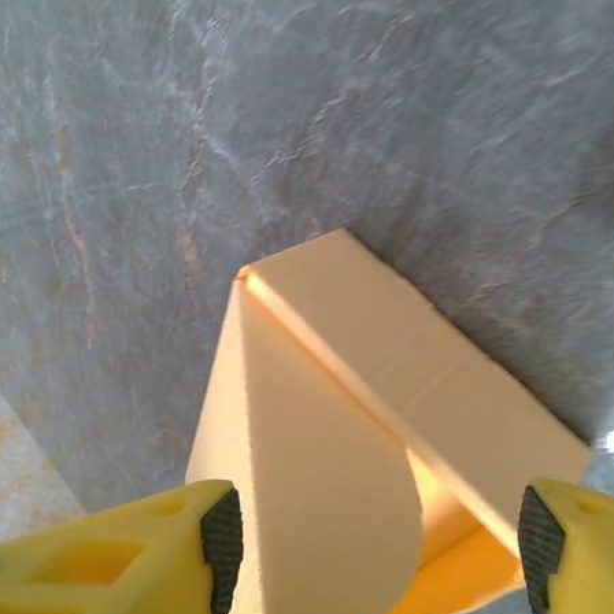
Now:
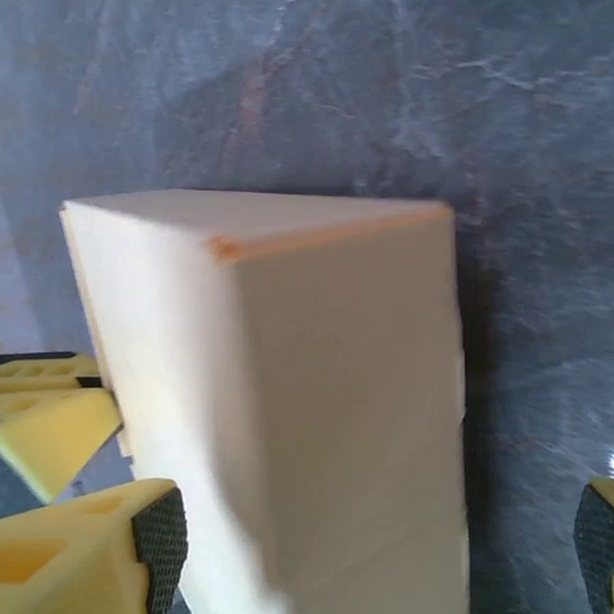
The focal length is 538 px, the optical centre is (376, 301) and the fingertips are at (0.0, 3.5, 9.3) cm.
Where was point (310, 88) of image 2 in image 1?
[213, 224]
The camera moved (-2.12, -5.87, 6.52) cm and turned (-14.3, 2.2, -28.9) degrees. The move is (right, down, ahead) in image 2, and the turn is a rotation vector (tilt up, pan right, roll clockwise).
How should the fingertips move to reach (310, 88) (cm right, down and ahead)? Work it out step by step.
Same point in image 1: (213, 224)
Lens distortion: small
Corrected for the turn = (213, 224) rotated by (14.3, -2.2, 28.9) degrees = (274, -2)
Shift in y = -2 - 88 = -90 px
Pixels from centre = -2 - 301 = -303 px
Depth = (focal length * move down - pixels from centre * move ahead) / shift = (538 * (-5.87) - (-303) * 6.52) / (-90) = (-3158.06 - (-1975.56)) / (-90) = -1182.5 / (-90) = 13.1 cm
Right of the camera = (x - centre x) * depth / focal length = (310 - 376) * 13.1 / 538 = -1.6 cm
Down from the camera = (y - centre y) * depth / focal length = (88 - 301) * 13.1 / 538 = -5.2 cm
Offset = (right, down, depth) - fingertips = (-1.6, -5.2, 13.1) - (0.0, 3.5, 9.3) = (-1.6, -8.7, 3.8) cm
Between the fingers? no
